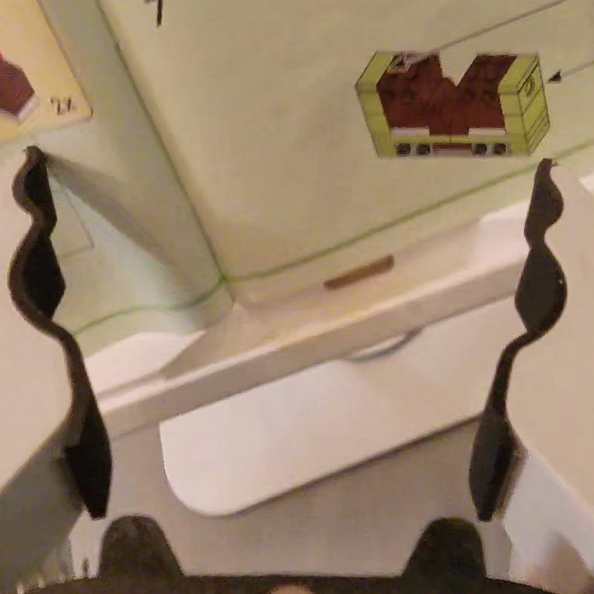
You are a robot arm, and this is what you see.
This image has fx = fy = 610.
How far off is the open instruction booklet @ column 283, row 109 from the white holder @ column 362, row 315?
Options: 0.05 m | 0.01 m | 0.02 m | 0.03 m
0.05 m
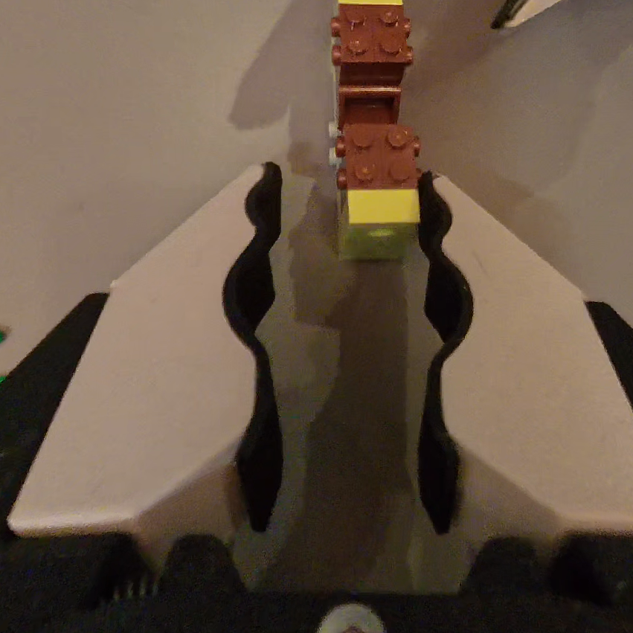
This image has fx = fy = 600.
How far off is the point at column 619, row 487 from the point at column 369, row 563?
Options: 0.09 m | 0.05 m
0.09 m
